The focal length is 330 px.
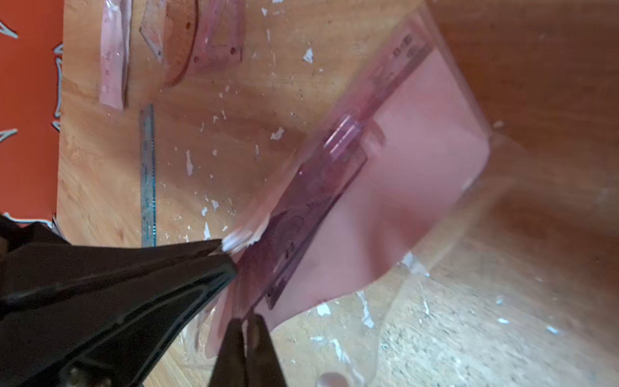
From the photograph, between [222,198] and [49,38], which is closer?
[222,198]

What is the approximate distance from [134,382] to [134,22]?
0.318 metres

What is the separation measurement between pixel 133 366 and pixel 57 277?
4.9 cm

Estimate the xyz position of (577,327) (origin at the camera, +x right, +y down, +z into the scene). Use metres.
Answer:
(0.078, 0.036, 0.123)

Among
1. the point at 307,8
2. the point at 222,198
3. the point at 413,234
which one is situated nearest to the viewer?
the point at 413,234

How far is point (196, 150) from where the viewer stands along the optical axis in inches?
9.80

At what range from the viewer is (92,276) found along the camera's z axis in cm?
11.1

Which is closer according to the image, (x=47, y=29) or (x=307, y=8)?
(x=307, y=8)

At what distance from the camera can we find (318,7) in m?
0.166

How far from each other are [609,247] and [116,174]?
405 mm

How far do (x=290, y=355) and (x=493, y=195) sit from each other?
132 mm

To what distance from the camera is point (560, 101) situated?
11.6cm

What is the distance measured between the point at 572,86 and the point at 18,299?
186mm

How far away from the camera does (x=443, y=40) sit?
0.436 feet

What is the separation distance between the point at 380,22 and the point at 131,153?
11.38 inches

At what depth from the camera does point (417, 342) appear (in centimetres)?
15.4

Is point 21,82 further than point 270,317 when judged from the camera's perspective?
Yes

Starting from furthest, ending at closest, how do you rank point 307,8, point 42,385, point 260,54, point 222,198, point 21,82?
point 21,82
point 222,198
point 260,54
point 307,8
point 42,385

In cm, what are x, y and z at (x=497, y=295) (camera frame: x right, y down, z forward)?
(6.2, 3.1, 13.4)

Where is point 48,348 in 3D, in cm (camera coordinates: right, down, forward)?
(-8.2, 4.6, 9.8)

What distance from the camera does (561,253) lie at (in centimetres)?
12.2

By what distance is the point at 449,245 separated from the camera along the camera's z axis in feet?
0.465

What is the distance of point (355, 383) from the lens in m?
0.175
